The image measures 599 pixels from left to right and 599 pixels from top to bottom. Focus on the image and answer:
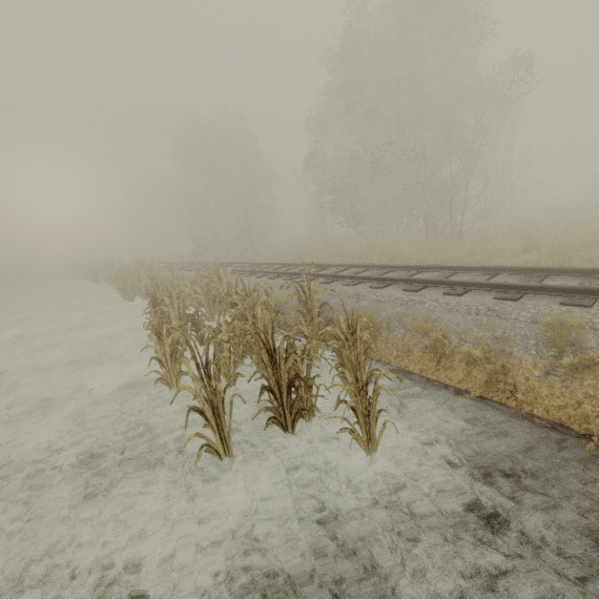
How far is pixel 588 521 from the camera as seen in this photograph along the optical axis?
8.62 feet

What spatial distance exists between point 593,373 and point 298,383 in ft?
11.8

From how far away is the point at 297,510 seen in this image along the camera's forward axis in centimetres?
318

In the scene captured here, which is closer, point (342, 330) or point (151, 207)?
point (342, 330)

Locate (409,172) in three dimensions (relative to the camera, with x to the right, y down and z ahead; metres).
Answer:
(6.95, -8.04, 19.32)

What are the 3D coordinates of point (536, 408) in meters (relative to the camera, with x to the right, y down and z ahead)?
(2.97, 1.37, 3.83)

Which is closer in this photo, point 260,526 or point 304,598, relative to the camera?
point 304,598

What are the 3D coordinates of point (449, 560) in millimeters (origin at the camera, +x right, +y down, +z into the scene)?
(1252, 2175, 2542)

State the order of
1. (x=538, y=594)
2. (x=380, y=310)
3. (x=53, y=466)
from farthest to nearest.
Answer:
(x=380, y=310) > (x=53, y=466) > (x=538, y=594)

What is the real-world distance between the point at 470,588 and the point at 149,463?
154 inches

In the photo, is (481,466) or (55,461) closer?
(481,466)

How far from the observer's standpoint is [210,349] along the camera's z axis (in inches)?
322

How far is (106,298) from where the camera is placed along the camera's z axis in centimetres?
1988

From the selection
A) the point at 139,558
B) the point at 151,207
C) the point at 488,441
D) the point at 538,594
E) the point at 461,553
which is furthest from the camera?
the point at 151,207

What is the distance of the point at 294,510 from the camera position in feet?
10.5

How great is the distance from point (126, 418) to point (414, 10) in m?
22.9

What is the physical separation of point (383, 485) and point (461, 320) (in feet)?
11.2

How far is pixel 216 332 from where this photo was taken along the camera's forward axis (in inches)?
209

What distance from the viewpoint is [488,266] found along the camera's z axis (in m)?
7.63

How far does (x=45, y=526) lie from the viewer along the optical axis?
346 centimetres

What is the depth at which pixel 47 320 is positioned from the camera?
1532 centimetres
